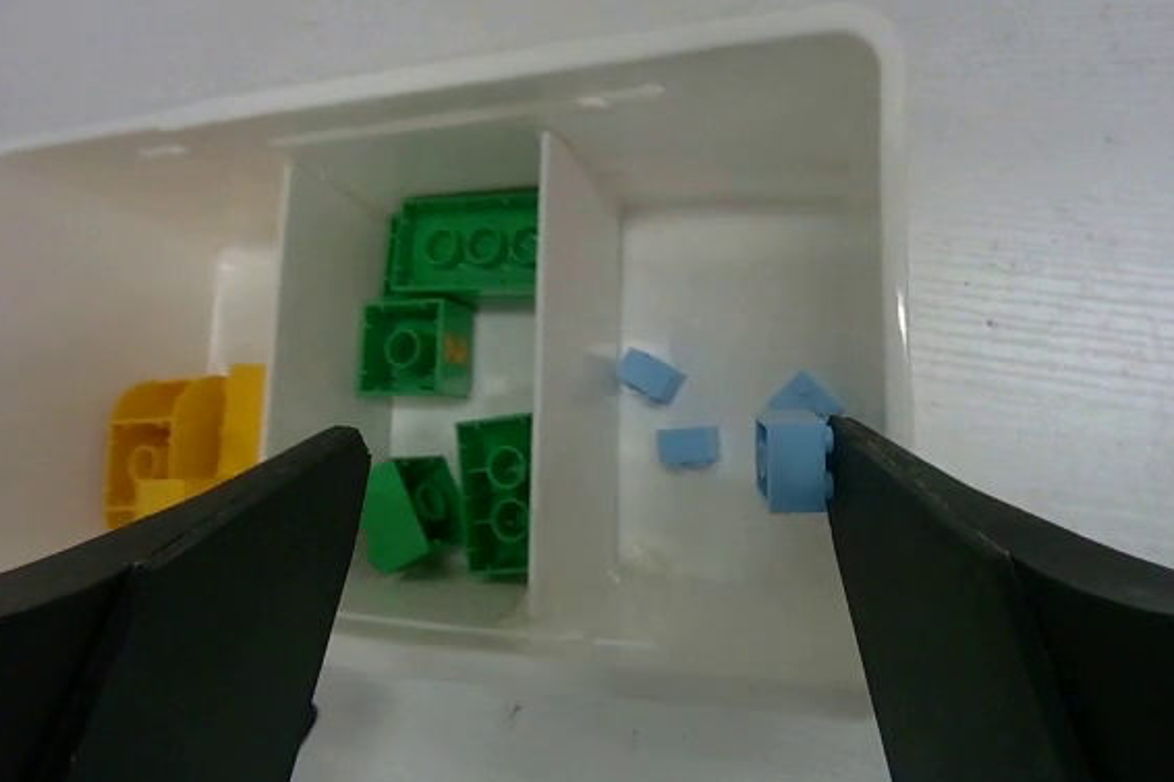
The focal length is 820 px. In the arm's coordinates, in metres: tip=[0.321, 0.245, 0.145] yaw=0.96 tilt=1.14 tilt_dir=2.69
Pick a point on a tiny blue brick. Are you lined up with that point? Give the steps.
Tiny blue brick: at (646, 372)
Where the gripper would land if it went straight down: (731, 477)
Error right in the picture ≈ -0.023 m
Error up in the picture ≈ 0.033 m
Picture right, in the arm's axes = (cos(yaw), sin(yaw)) = (cos(0.96), sin(0.96)) = (0.574, 0.819)
Picture up, in the arm's axes = (-sin(yaw), cos(yaw)) = (-0.819, 0.574)
Move = error right · picture right + error up · picture up = -0.023 · (0.574, 0.819) + 0.033 · (-0.819, 0.574) = (-0.040, 0.000) m
Target = tip + move = (0.321, 0.245) + (-0.040, 0.000) = (0.281, 0.245) m
Distance to move = √((-0.040)² + 0.000²) = 0.040 m
Lined up (within 0.02 m)? 0.040 ≥ 0.02, so no
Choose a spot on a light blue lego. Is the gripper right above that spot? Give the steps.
Light blue lego: at (793, 442)
Where the gripper would land if it went straight down: (731, 477)
Error right in the picture ≈ 0.037 m
Error up in the picture ≈ -0.002 m
Picture right, in the arm's axes = (cos(yaw), sin(yaw)) = (cos(0.96), sin(0.96)) = (0.574, 0.819)
Picture up, in the arm's axes = (-sin(yaw), cos(yaw)) = (-0.819, 0.574)
Move = error right · picture right + error up · picture up = 0.037 · (0.574, 0.819) + (-0.002) · (-0.819, 0.574) = (0.023, 0.029) m
Target = tip + move = (0.321, 0.245) + (0.023, 0.029) = (0.344, 0.274) m
Distance to move = √(0.023² + 0.029²) = 0.037 m
Lined up (within 0.02 m)? 0.037 ≥ 0.02, so no
